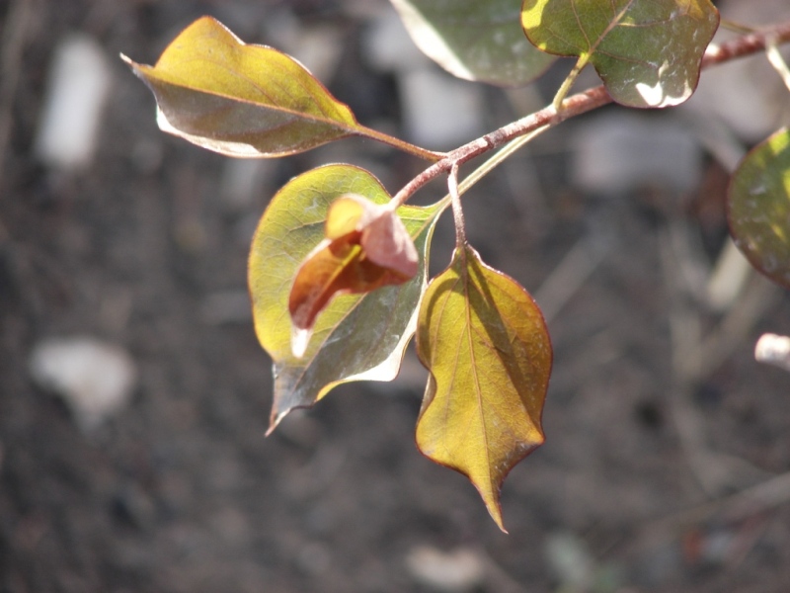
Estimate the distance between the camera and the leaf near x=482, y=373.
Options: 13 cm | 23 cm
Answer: 23 cm
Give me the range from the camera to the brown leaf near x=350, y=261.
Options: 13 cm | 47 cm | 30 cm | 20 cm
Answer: 20 cm
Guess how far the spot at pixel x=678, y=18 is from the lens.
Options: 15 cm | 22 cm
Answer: 22 cm
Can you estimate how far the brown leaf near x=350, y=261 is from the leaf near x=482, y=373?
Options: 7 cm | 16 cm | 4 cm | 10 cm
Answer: 4 cm
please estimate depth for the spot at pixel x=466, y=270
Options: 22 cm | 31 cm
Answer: 22 cm
